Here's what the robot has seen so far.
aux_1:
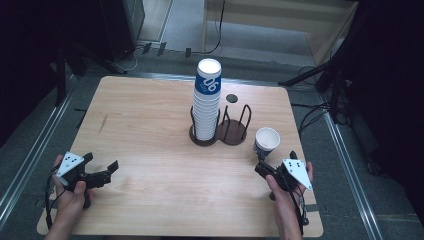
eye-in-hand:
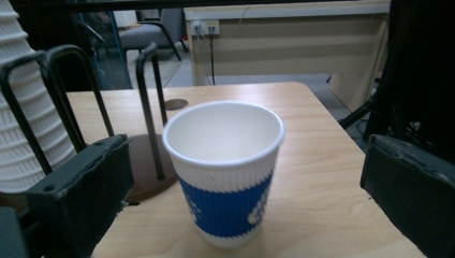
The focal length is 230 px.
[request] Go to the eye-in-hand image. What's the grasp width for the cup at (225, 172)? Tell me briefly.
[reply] Maybe 64 millimeters.
